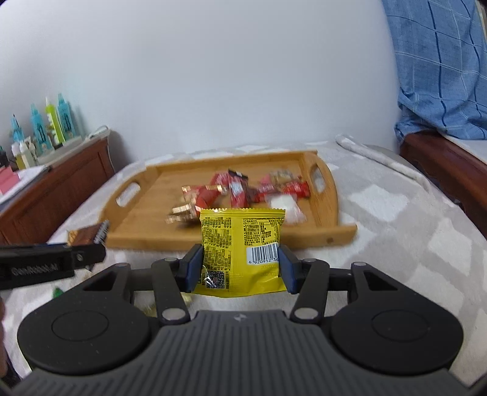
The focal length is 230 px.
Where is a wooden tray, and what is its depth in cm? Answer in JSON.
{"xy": [137, 224], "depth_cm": 32.4}
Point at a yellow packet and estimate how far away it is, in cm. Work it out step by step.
Pixel: (240, 239)
Edge pixels: (239, 208), (239, 296)
Size in the image = 296 − 208 = 88 px
Physical size ≈ 5.5 cm
Depth = focal length × physical size / size in the image = 230 × 5.5 / 88 = 14.4 cm
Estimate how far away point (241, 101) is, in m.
0.619
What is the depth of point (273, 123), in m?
0.642
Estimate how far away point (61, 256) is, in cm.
10.9
